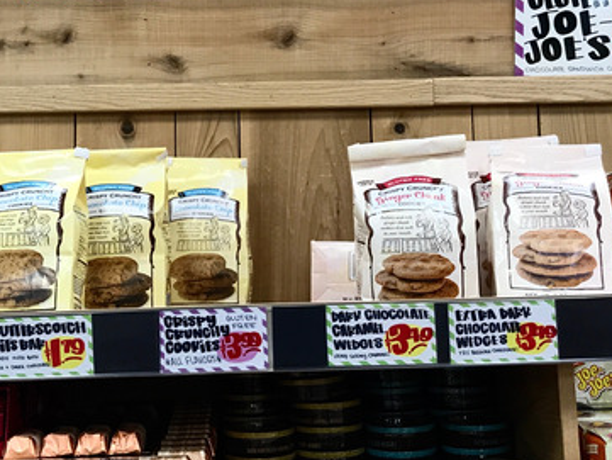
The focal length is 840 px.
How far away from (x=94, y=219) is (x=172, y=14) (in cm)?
60

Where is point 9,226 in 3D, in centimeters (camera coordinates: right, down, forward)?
(-46, -1, 128)

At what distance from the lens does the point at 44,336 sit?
109cm

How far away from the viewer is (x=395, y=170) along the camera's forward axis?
1.47 metres

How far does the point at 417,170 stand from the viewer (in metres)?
1.46

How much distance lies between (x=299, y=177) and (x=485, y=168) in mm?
391

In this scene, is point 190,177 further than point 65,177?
Yes

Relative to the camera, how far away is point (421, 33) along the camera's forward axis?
1843 millimetres

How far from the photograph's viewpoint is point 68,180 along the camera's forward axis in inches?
52.5

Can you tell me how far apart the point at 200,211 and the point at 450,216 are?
0.44 m

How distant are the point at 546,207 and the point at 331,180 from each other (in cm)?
54

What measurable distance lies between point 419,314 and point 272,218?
0.69 metres

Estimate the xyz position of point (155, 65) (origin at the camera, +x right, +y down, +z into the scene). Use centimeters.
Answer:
(-33, -36, 178)

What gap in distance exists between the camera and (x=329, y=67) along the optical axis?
5.97 feet

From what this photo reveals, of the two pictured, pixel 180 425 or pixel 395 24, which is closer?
pixel 180 425

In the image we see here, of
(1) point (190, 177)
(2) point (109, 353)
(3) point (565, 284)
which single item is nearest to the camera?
(2) point (109, 353)

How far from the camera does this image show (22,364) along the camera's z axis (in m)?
1.08

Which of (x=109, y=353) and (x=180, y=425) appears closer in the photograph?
(x=109, y=353)

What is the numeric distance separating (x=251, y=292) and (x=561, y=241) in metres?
0.66

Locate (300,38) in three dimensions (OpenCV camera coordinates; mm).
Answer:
(-13, -415, 1816)

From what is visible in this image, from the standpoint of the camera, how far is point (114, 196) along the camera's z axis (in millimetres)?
1422

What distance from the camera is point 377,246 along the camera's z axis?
1388 mm

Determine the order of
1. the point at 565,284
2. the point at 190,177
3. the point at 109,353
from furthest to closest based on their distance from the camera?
the point at 190,177 → the point at 565,284 → the point at 109,353
